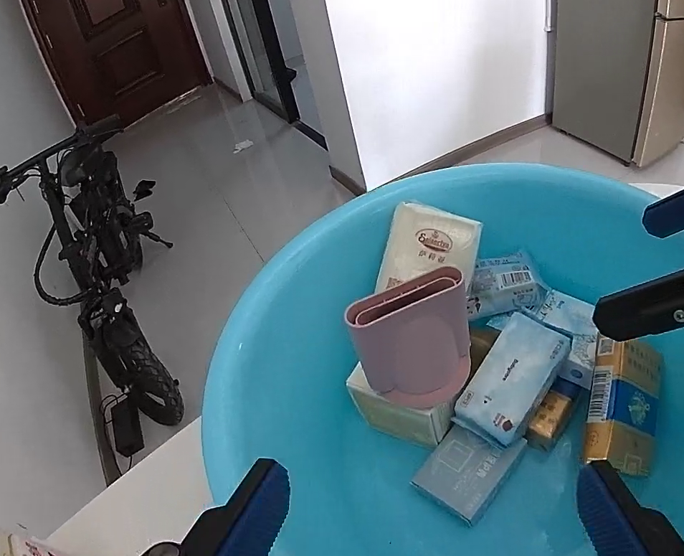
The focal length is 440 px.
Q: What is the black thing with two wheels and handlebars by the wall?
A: A bike, possibly electric
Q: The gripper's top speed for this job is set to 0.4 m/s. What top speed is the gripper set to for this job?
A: The gripper's top speed is set to 0.4 m/s.
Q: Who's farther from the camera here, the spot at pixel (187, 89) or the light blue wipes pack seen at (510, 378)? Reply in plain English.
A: That's the spot at pixel (187, 89).
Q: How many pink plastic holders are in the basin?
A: One
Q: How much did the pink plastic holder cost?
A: Can't tell from the photo
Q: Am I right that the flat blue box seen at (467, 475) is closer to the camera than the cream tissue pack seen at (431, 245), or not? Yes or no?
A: yes
